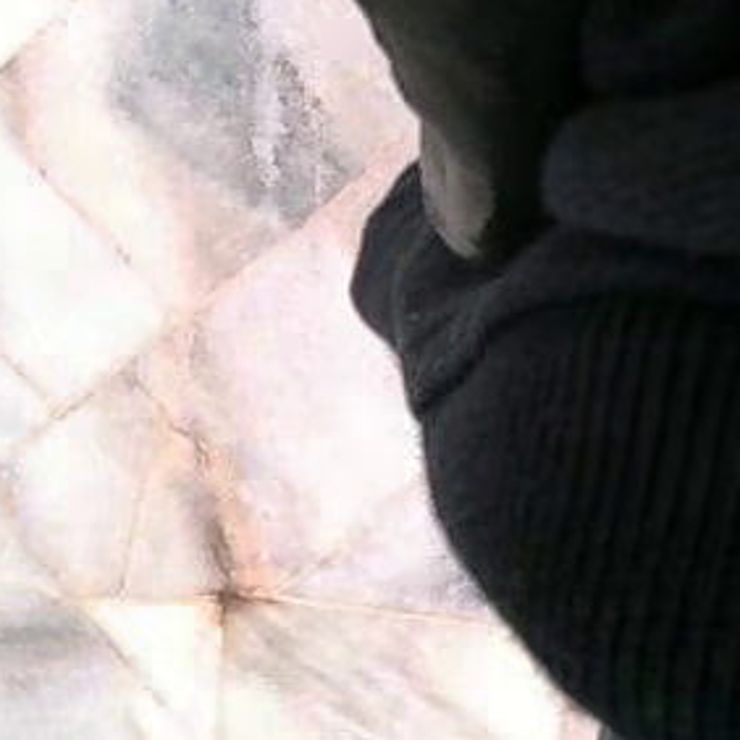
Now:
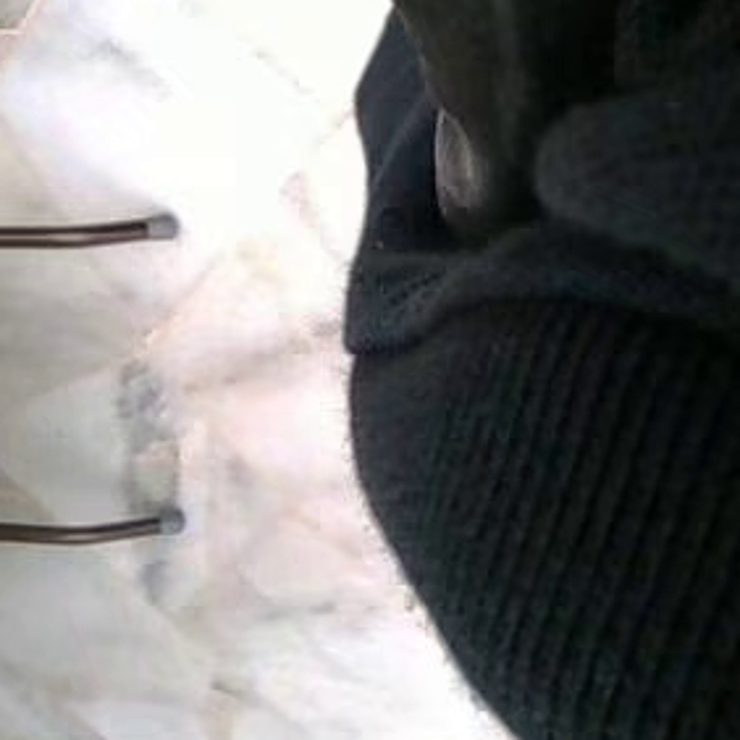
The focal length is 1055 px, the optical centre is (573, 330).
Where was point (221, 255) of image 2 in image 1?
out of view
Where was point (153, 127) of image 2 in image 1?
out of view
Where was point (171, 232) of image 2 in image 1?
out of view
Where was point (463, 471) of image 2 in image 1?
on the gripper
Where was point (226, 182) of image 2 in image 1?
out of view
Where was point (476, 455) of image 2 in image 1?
on the gripper
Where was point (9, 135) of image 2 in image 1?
out of view
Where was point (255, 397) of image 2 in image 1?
out of view
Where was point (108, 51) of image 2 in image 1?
out of view
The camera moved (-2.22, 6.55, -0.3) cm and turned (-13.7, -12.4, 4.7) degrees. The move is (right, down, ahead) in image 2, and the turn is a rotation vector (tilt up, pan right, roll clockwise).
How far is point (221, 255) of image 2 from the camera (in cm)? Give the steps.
In image 1: out of view, so can't triangulate
Depth by eye ≈ 103.3 cm
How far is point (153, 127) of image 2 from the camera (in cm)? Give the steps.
In image 1: out of view, so can't triangulate
Depth by eye ≈ 98.4 cm
